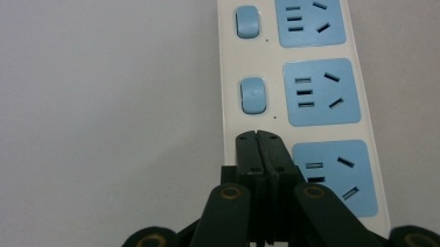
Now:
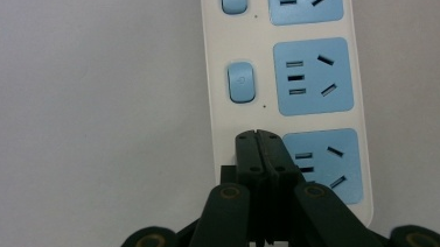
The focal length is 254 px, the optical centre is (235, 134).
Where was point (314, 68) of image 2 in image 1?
[321, 84]
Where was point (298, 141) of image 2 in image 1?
[308, 151]
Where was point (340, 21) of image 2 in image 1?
[343, 45]
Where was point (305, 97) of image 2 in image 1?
[313, 109]
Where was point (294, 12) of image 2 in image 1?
[301, 37]
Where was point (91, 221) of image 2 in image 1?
[93, 237]
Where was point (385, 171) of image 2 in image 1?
[399, 192]
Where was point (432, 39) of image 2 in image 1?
[430, 67]
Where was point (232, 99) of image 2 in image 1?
[244, 111]
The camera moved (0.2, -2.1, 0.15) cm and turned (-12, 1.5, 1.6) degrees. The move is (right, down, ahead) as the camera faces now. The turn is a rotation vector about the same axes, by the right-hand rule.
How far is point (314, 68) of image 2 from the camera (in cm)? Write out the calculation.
Same point in image 1: (321, 84)
Lens distortion: small
Without the rotation = (321, 84) rotated by (12, -1.5, -1.6) degrees = (317, 24)
Parallax in y = 24 − 68 = -44 px
Pixels from centre = 24 − 134 = -110 px
Depth = (focal length × move down − pixels from centre × move ahead) / parallax = (254 × (-2.1) − (-110) × 0.15) / (-44) = (-533.4 − (-16.5)) / (-44) = -516.9 / (-44) = 11.7 cm
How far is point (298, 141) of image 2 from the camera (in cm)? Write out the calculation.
Same point in image 1: (308, 151)
Lens distortion: small
Without the rotation = (308, 151) rotated by (12, -1.5, -1.6) degrees = (301, 96)
Parallax in y = 96 − 141 = -45 px
Pixels from centre = 96 − 134 = -38 px
Depth = (focal length × move down − pixels from centre × move ahead) / parallax = (254 × (-2.1) − (-38) × 0.15) / (-45) = (-533.4 − (-5.7)) / (-45) = -527.7 / (-45) = 11.7 cm
